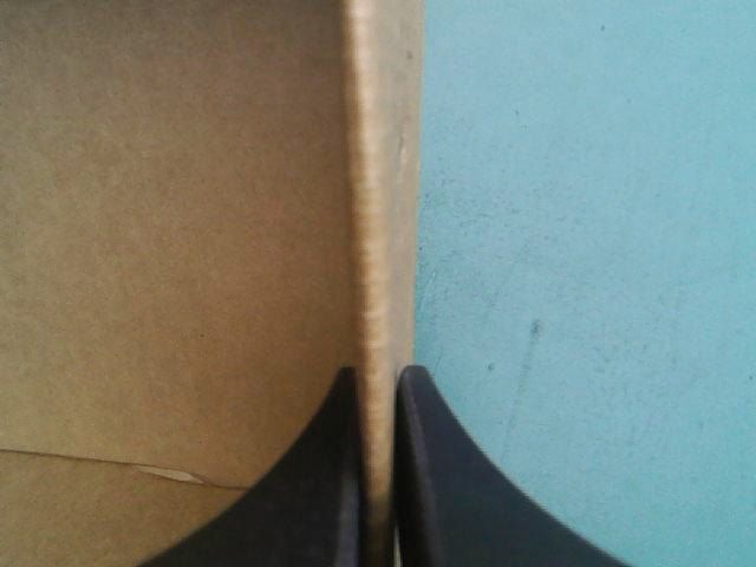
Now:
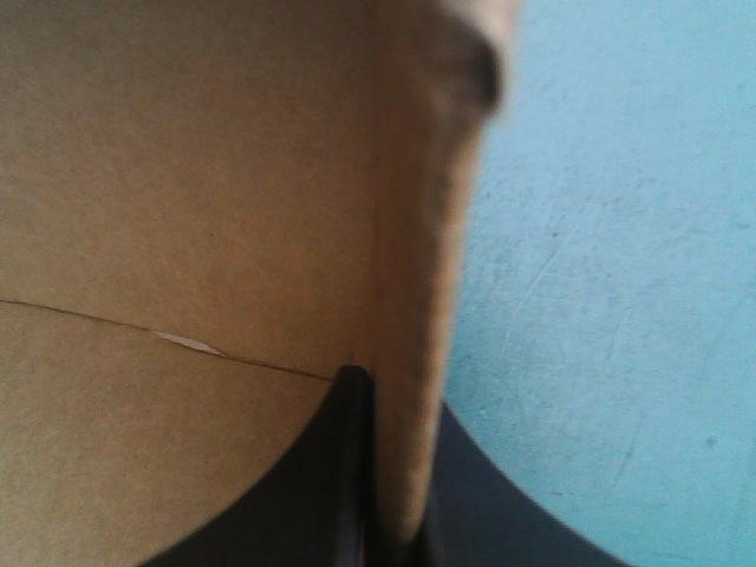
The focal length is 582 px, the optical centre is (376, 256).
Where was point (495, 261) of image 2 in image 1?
hidden
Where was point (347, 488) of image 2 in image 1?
on the gripper
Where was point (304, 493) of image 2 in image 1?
on the gripper
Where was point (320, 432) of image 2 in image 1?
on the gripper
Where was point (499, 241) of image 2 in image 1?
hidden
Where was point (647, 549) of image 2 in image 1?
hidden
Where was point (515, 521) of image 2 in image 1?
on the gripper
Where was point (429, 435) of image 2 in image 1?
on the gripper
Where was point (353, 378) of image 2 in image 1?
on the gripper
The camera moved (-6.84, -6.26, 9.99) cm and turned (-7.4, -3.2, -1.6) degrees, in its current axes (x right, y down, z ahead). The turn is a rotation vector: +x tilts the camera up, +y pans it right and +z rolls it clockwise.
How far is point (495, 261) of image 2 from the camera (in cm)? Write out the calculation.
Same point in image 1: hidden, so can't triangulate
Depth ≈ 27.6 cm
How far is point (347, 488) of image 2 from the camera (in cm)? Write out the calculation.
Same point in image 1: it moves with the camera, so can't triangulate
Depth ≈ 7.6 cm
